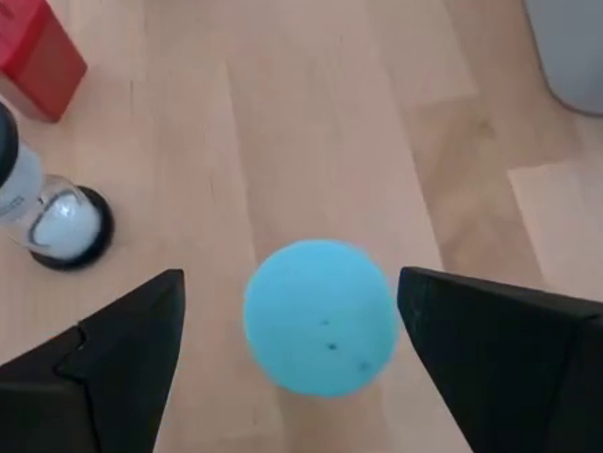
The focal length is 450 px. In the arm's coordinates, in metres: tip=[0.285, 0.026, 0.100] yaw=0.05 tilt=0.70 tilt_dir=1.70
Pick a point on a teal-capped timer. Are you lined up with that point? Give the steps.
Teal-capped timer: pixel (322, 322)
Where the gripper would land, going straight down: (298, 302)
Offset right in the picture ~ 0.007 m
Offset up in the picture ~ -0.006 m
Picture right, in the arm's axes = (cos(yaw), sin(yaw)) = (cos(0.05), sin(0.05)) = (0.999, 0.050)
Picture up, in the arm's axes = (-sin(yaw), cos(yaw)) = (-0.050, 0.999)
Move = offset right * picture right + offset up * picture up = 0.007 * (0.999, 0.050) + (-0.006) * (-0.050, 0.999) = (0.007, -0.006) m
Target = tip + move = (0.285, 0.026) + (0.007, -0.006) = (0.292, 0.020) m
Length of the move = sqrt(0.007**2 + (-0.006)**2) = 0.009 m
Lined up (within 0.02 m)? 0.009 < 0.02, so yes
